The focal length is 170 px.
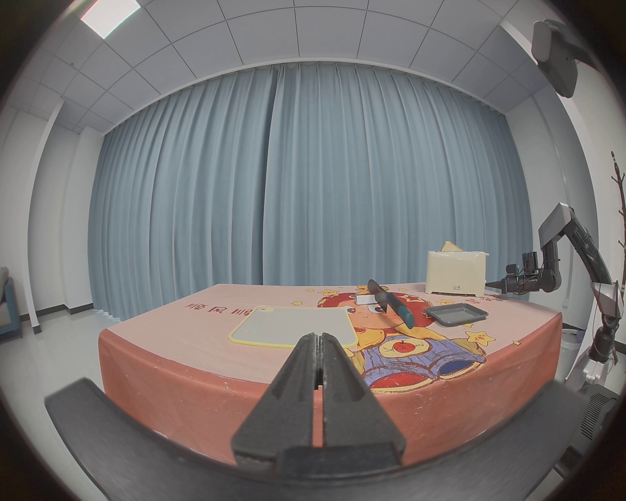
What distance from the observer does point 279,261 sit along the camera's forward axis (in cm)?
125.2

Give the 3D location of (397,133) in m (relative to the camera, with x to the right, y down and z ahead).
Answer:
(0.738, -0.994, 1.200)

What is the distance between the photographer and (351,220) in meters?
1.222

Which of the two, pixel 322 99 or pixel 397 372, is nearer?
pixel 397 372

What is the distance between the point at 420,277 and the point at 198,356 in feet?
4.775

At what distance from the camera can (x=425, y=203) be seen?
1.210 metres

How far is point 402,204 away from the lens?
3.951 ft

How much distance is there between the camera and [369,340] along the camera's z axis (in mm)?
297

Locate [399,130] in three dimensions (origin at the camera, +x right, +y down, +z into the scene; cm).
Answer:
(76.4, -103.1, 120.0)

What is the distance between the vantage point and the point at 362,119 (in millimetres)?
1218

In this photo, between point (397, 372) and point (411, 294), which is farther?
point (411, 294)

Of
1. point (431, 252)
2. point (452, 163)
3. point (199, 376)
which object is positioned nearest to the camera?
point (199, 376)

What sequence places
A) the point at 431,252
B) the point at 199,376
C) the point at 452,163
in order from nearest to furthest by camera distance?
the point at 199,376, the point at 431,252, the point at 452,163

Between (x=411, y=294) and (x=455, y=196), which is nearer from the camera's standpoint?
(x=411, y=294)

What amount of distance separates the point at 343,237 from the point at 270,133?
1021 millimetres

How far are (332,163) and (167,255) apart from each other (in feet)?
5.363

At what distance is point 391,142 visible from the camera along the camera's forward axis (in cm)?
118.9

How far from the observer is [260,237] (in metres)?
1.233

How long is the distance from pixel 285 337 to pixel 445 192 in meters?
1.644

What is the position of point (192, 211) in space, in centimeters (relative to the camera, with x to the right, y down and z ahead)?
(-99.3, -31.8, 123.1)

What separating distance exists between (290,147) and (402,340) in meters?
1.396

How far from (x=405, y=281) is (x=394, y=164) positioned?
93.9 centimetres

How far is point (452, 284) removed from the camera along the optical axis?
496 millimetres
